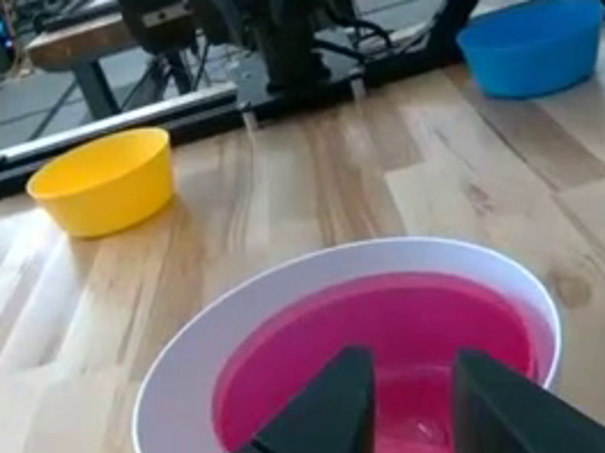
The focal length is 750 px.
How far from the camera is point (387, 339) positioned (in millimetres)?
314

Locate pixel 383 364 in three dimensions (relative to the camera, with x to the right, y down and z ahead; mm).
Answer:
(35, 59, 316)

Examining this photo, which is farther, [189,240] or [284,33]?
[284,33]

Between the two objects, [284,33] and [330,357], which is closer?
[330,357]

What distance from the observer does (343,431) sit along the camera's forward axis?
0.077m

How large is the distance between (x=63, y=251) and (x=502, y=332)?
15.91 inches

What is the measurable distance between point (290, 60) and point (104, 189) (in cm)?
23.7

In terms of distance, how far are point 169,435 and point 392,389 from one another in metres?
0.095

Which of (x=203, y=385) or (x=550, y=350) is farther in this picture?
(x=203, y=385)

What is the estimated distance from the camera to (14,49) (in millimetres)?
3757

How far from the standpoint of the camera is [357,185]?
21.02 inches

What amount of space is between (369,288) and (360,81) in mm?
422

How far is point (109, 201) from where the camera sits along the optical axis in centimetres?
57.0

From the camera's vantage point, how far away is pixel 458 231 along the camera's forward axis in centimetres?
43.6

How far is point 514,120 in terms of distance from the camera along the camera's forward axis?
55.4 centimetres

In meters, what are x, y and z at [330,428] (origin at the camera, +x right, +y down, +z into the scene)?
(0.003, 0.021, 0.077)

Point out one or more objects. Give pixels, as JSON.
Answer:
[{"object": "red-pink bowl", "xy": [387, 373]}]

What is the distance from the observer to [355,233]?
1.543 ft
